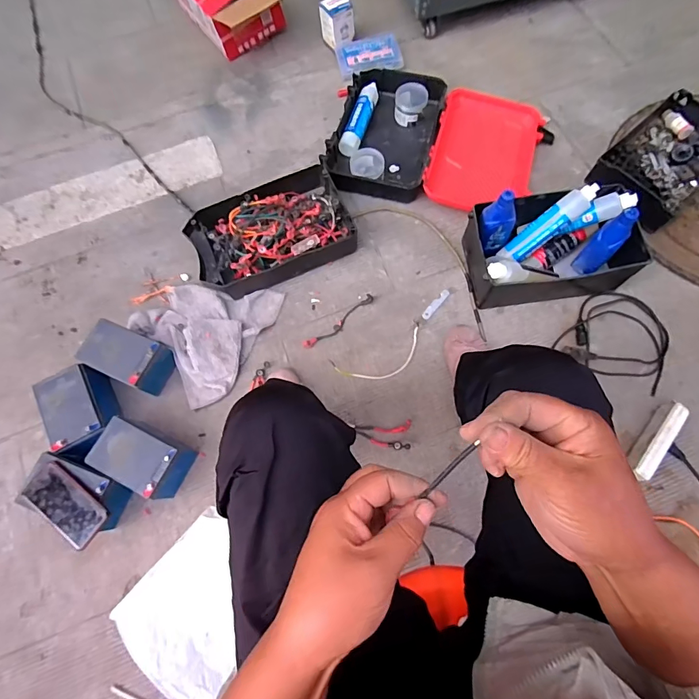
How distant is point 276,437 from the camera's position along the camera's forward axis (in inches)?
15.31

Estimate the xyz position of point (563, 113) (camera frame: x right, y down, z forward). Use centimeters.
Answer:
(56.2, -62.0, 106.5)

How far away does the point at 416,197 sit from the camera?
1.01 m

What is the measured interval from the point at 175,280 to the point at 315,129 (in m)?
0.55

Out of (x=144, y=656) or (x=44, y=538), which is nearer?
(x=144, y=656)

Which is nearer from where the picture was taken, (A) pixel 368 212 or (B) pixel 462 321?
(B) pixel 462 321

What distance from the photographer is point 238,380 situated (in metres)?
0.89

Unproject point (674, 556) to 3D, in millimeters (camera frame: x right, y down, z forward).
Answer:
(187, 118, 235)

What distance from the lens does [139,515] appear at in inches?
32.20

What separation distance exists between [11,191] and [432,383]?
1198 millimetres

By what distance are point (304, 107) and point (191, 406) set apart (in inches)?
33.64

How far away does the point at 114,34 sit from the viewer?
1.29 meters

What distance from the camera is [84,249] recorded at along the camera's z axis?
1016 mm

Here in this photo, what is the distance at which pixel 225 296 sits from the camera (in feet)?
3.06

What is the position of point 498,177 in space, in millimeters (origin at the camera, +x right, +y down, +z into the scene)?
(367, -422, 999)

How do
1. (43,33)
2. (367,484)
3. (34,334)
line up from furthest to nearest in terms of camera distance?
(43,33) > (34,334) > (367,484)

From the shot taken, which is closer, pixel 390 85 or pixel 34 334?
pixel 34 334

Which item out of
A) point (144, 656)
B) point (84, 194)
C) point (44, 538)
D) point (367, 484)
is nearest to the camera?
point (367, 484)

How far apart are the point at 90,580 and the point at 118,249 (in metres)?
0.72

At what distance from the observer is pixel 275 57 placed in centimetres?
121.0

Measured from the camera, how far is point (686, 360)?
848 millimetres

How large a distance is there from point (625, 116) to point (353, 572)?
1360 millimetres

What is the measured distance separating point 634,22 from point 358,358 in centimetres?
128.6
